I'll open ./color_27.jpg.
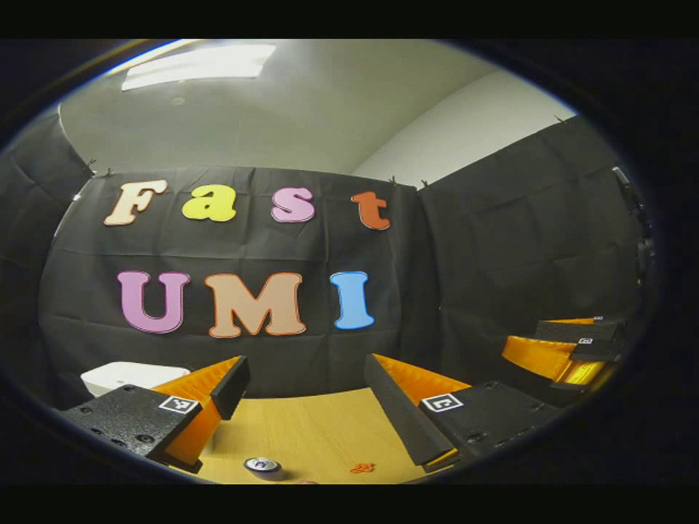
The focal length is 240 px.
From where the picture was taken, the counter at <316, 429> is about 530 millimeters away.
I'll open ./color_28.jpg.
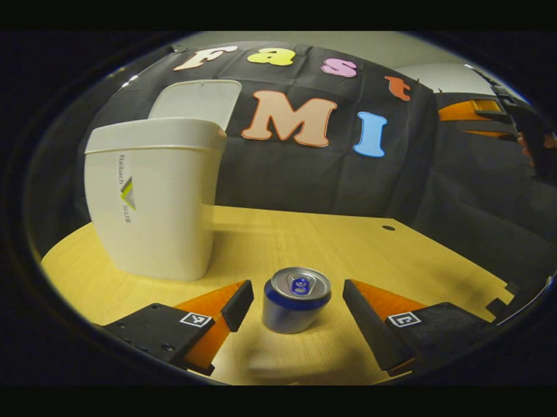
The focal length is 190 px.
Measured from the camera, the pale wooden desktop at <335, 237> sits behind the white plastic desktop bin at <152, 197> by 321 millimeters.
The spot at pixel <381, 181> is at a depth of 770 millimeters.
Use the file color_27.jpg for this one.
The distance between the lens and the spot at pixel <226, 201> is 817 millimeters.
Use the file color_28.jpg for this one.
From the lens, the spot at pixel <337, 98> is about 622 millimeters away.
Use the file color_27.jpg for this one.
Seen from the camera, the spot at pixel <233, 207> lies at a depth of 826 millimeters.
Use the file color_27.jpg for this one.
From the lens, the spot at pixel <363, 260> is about 950 millimeters away.
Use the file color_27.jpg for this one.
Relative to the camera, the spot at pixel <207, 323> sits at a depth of 658 millimeters.
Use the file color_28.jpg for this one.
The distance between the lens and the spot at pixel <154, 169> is 202 millimeters.
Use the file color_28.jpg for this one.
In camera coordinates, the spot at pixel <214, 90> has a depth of 305 millimeters.
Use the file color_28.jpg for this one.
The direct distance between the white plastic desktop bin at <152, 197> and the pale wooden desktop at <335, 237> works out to 491 millimeters.
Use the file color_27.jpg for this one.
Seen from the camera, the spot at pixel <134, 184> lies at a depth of 650 millimeters.
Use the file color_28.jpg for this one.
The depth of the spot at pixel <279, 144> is 699 millimeters.
